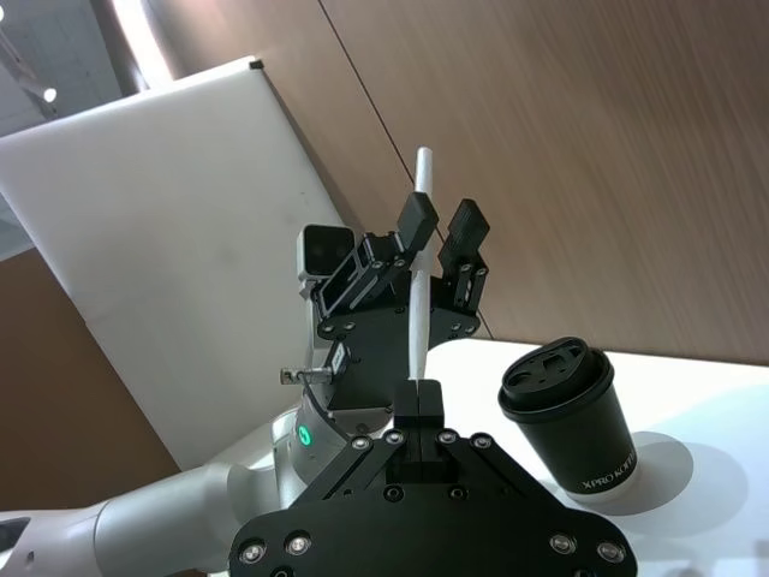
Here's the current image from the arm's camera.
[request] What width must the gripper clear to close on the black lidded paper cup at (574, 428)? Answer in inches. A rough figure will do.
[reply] 3
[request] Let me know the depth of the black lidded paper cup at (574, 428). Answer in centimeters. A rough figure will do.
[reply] 33
